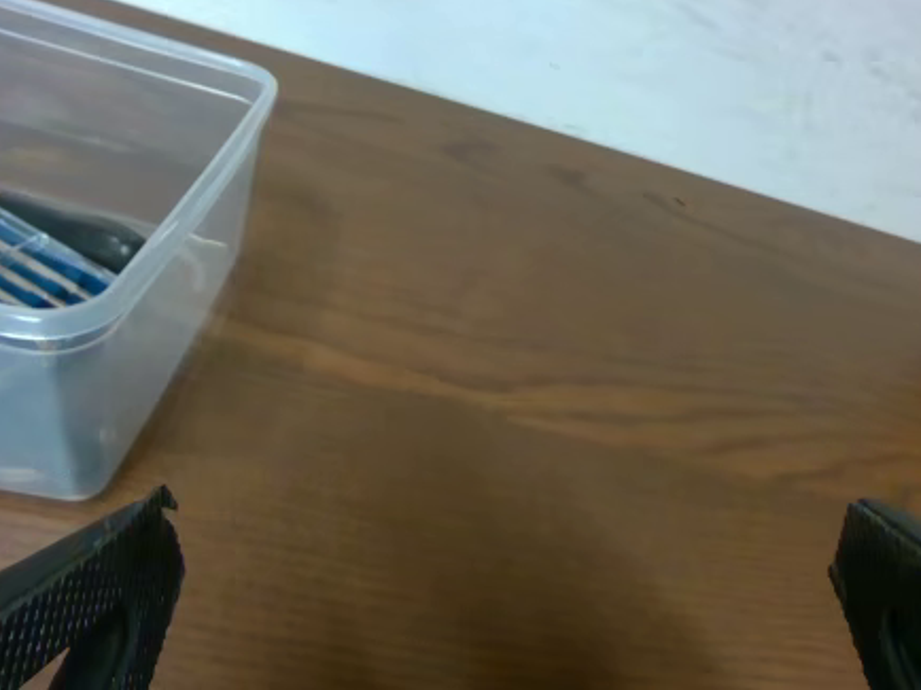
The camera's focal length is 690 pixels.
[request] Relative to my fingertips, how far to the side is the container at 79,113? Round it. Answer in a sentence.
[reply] Taken left-right from the claw, the container at 79,113 is located 0.20 m left.
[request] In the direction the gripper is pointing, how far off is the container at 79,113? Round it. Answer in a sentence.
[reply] Looking down the gripper's axis, the fingertips are behind the container at 79,113 by 0.25 m.
